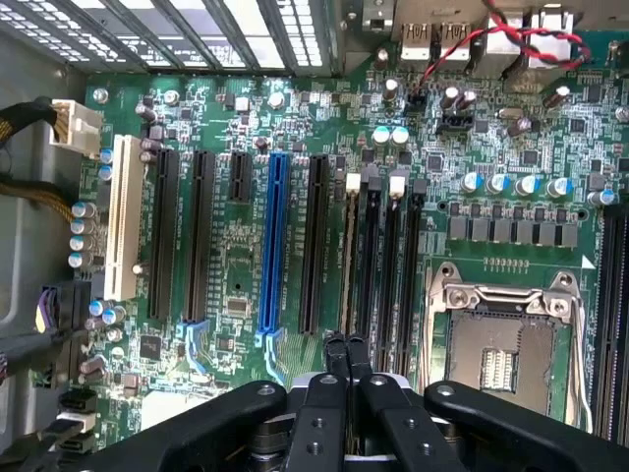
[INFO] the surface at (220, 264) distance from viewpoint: 21.0 cm
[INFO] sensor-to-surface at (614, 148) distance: 18.6 cm
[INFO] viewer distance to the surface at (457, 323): 19.3 cm
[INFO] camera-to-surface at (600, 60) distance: 18.5 cm
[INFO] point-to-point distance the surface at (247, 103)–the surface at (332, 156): 5.4 cm
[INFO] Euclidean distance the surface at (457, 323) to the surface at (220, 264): 12.7 cm
